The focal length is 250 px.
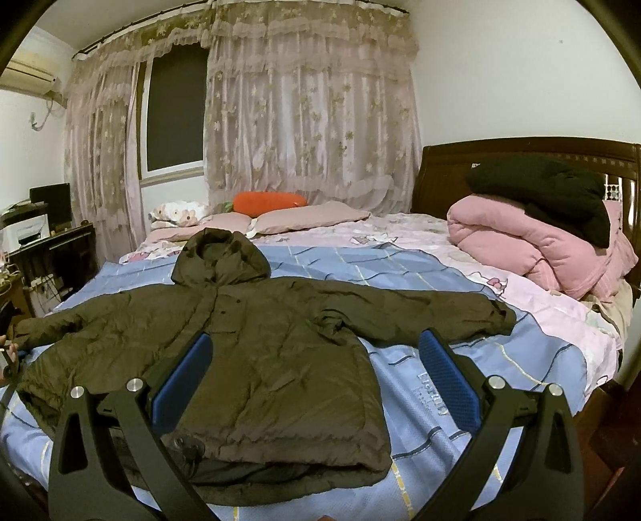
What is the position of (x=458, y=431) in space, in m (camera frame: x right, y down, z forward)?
(0.157, 0.189, 0.189)

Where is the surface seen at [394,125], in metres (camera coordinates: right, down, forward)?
(0.610, -1.066, 1.672)

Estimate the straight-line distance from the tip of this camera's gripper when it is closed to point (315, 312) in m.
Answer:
0.300

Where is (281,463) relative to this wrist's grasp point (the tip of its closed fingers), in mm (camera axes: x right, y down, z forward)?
(-32, 140, 29)

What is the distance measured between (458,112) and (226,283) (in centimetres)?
178.8

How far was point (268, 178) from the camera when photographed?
164.2 centimetres

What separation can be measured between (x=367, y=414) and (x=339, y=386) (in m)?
0.047

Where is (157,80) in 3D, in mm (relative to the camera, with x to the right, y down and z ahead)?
(-1312, -1477, 1283)

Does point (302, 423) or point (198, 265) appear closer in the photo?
point (302, 423)

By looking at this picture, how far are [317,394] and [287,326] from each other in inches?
7.71

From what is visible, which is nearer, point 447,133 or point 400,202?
point 447,133

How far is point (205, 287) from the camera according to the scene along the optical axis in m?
0.564

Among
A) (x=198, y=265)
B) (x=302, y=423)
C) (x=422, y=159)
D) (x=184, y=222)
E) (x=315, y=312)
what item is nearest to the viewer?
(x=302, y=423)

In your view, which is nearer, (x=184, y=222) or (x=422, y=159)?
(x=184, y=222)

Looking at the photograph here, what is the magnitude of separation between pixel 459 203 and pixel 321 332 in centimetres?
81.0

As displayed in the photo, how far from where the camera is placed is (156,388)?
0.205 feet

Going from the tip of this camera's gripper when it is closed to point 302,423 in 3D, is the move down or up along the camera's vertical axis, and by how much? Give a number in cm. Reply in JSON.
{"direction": "down", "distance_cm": 11.3}

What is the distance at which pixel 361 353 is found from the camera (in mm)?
313

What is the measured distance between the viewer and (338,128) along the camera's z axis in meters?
1.618

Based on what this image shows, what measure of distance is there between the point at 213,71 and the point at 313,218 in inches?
52.75

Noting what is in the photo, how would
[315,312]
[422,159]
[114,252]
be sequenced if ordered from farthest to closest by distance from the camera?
1. [422,159]
2. [114,252]
3. [315,312]

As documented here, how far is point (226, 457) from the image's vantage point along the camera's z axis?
0.531 feet

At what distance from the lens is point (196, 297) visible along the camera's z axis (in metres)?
0.526

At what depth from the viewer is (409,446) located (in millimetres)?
194

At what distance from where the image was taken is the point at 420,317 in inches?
15.83

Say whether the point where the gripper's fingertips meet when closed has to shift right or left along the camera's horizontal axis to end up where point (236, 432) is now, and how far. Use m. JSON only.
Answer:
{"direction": "left", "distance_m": 0.080}

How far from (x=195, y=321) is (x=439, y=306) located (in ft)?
1.614
